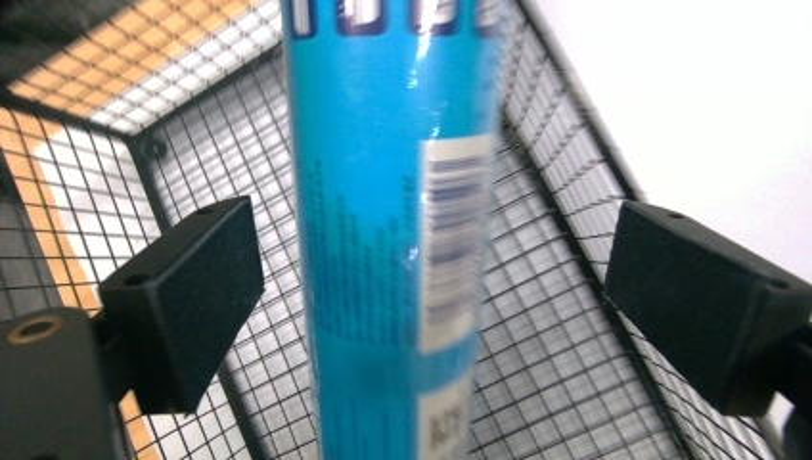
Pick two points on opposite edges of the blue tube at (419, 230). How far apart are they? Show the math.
True size ≈ 5.3 cm
Endpoints: (299, 230), (485, 230)
Size in the image = 485 - 299 = 186 px
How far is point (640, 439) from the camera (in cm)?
20.3
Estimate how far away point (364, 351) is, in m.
0.114
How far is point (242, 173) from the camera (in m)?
0.243
